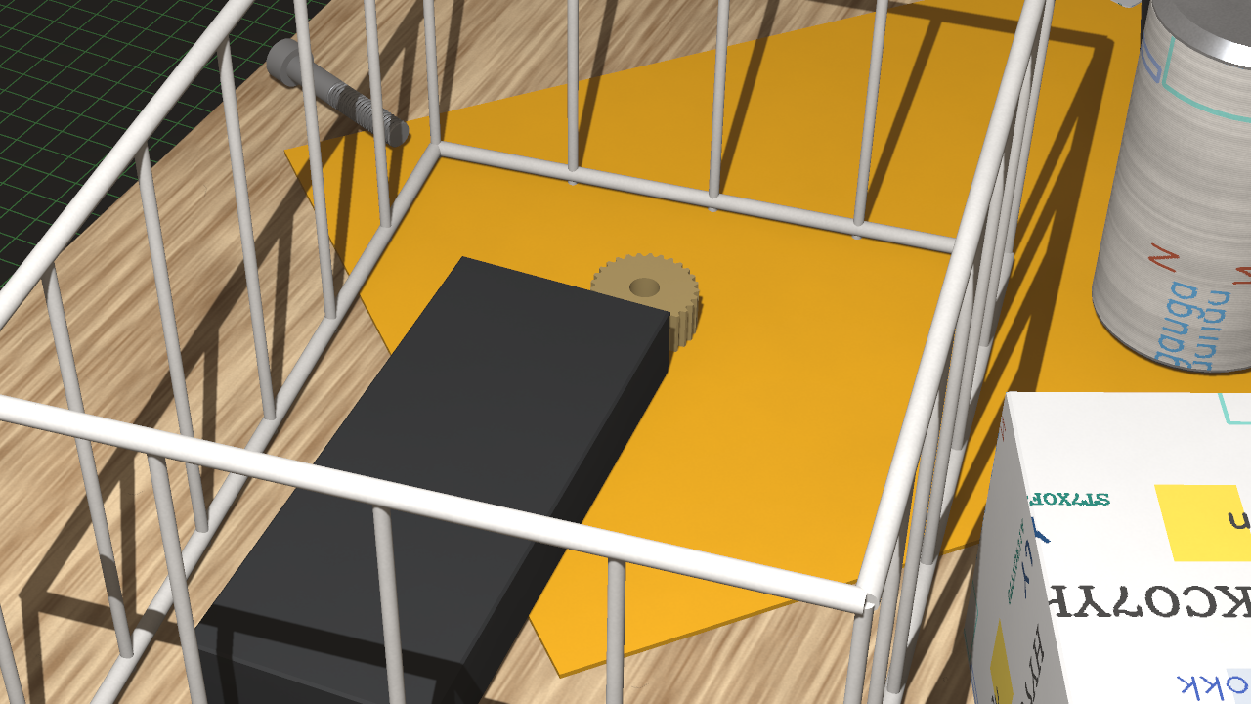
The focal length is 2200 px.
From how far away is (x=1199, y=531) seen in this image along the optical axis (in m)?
0.522

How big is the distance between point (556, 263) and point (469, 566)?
16.5 cm

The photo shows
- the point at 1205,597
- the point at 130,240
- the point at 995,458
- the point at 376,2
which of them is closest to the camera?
the point at 1205,597

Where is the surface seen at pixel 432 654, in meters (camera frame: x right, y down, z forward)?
(-0.050, 0.079, 0.575)

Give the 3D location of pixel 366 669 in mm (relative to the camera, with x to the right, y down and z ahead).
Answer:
(-67, 82, 571)

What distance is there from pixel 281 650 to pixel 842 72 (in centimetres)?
35.2

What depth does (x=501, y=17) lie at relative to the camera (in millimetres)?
851

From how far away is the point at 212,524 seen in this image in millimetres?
637

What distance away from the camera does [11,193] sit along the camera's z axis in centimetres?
201.5

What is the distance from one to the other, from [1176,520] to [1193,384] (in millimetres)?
182

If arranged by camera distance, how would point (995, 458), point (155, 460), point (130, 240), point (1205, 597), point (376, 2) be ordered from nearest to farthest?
1. point (155, 460)
2. point (1205, 597)
3. point (995, 458)
4. point (130, 240)
5. point (376, 2)

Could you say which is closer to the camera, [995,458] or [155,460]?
[155,460]

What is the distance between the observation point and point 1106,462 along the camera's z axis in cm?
53.9

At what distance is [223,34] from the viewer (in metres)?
0.574

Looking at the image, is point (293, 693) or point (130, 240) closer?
point (293, 693)

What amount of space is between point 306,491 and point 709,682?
4.91 inches

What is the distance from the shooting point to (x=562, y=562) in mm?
636

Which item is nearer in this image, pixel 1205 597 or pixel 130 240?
pixel 1205 597

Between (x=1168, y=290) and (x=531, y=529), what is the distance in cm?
30.7

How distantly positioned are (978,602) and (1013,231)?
6.87 inches

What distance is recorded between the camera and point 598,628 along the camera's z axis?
2.026 ft

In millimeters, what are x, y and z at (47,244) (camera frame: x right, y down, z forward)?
(-133, -25, 505)

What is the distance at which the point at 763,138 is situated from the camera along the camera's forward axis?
0.791 m
